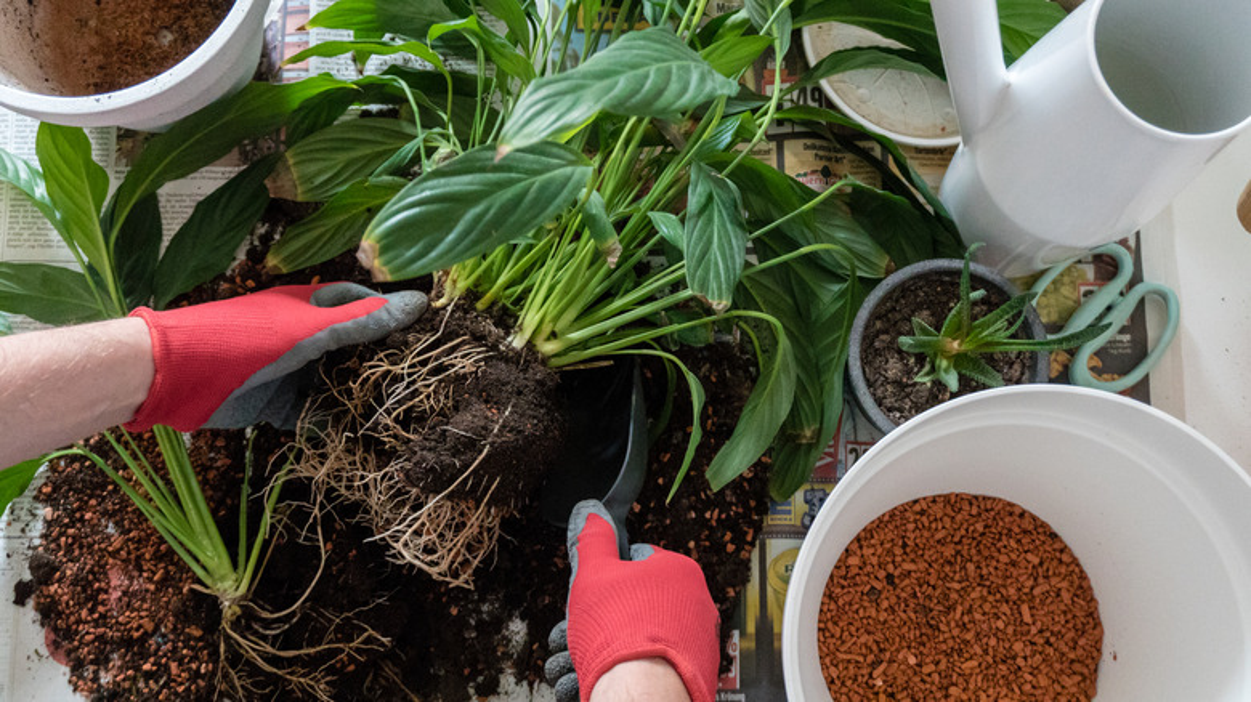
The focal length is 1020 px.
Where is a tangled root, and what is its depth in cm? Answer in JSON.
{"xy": [379, 460], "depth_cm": 60.5}
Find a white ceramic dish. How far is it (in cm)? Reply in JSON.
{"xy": [884, 90], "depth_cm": 69.7}
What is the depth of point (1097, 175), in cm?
54.3
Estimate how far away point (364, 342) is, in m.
0.599
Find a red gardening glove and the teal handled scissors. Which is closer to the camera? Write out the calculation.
Red gardening glove: pixel (257, 351), depth ≈ 57.0 cm
Teal handled scissors: pixel (1115, 316), depth ≈ 67.0 cm
Comparison: 57.0 < 67.0
Closer to the camera: red gardening glove
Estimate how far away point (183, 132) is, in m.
0.623
